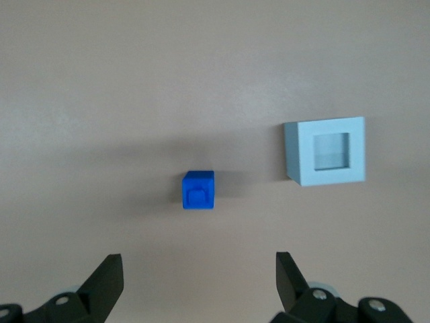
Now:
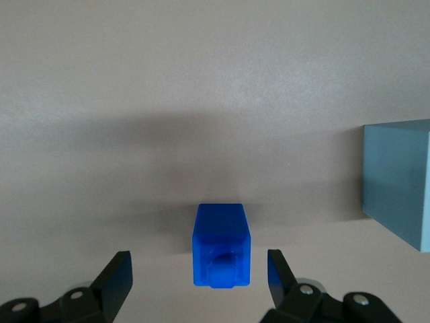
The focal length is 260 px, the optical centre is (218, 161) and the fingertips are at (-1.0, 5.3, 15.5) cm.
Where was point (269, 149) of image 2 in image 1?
[229, 138]
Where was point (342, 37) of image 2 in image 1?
[267, 73]
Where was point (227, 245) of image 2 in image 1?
[200, 183]
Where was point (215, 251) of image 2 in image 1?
[193, 187]
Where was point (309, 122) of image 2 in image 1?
[251, 121]
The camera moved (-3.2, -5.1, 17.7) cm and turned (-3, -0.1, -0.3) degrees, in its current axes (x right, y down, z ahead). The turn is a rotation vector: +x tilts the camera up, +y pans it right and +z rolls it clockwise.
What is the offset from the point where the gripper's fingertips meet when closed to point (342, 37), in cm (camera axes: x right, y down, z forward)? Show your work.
Match in image 1: (267, 73)
Lens distortion: small
With the camera's turn undone = (267, 73) rotated by (3, 0.1, 0.3) degrees = (269, 58)
Shift in x = 269 - 342 = -73 px
Pixels from centre = 269 - 218 = 51 px
Depth = (focal length · move right - pixels from centre · move ahead) / shift = (260 · (-3.2) - 51 · 17.7) / (-73) = (-832 - 902.7) / (-73) = -1734.7 / (-73) = 23.8 cm
Right of the camera ≈ 11.5 cm
Down from the camera ≈ -11.6 cm
From the fingertips = (right, down, depth) - fingertips = (11.5, -11.6, 23.8) - (-1.0, 5.3, 15.5) = (12.5, -16.9, 8.3) cm
Is that point where the fingertips would close? no
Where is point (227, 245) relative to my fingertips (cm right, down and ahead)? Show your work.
Match in image 1: (200, 183)
Lens distortion: small
With the camera's turn undone = (200, 183) rotated by (3, 0.1, 0.3) degrees = (200, 169)
Shift in y = 169 - 245 = -76 px
Pixels from centre = 169 - 161 = 8 px
Depth = (focal length · move down - pixels from centre · move ahead) / shift = (260 · (-5.1) - 8 · 17.7) / (-76) = (-1326 - 141.6) / (-76) = -1467.6 / (-76) = 19.3 cm
Right of the camera = (x - centre x) · depth / focal length = (227 - 218) · 19.3 / 260 = 0.7 cm
Down from the camera = (y - centre y) · depth / focal length = (245 - 161) · 19.3 / 260 = 6.2 cm
From the fingertips = (right, down, depth) - fingertips = (0.7, 6.2, 19.3) - (-1.0, 5.3, 15.5) = (1.7, 0.9, 3.8) cm
Is that point where the fingertips would close? no
